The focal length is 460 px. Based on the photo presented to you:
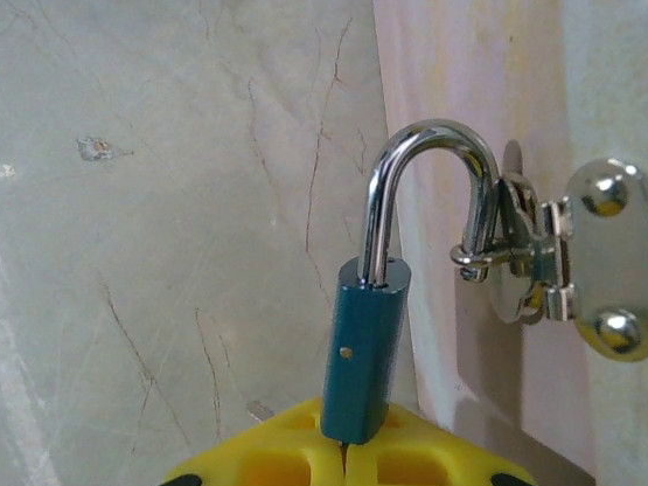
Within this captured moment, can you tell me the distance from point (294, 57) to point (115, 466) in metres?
0.112

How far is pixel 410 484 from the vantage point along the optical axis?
72mm

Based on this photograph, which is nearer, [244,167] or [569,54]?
[569,54]

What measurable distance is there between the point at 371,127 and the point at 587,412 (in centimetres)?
8.5

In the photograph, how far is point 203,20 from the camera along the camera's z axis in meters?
0.111

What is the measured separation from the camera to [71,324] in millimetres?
109

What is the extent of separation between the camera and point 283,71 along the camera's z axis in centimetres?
11.6

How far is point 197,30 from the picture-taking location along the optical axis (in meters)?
0.111

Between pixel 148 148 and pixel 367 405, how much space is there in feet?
0.260

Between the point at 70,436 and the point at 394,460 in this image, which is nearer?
the point at 394,460

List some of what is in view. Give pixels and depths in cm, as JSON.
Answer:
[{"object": "chrome hasp", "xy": [605, 263], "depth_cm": 5.0}]

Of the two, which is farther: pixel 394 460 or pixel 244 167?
pixel 244 167

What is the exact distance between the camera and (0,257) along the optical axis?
105mm

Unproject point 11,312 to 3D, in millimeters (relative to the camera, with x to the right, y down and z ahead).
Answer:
(-72, 16, 106)

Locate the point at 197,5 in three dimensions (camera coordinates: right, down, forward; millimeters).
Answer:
(-30, -57, 111)

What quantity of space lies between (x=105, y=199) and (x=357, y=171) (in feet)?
0.205

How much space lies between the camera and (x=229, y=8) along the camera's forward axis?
0.369 feet

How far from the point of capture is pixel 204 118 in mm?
113
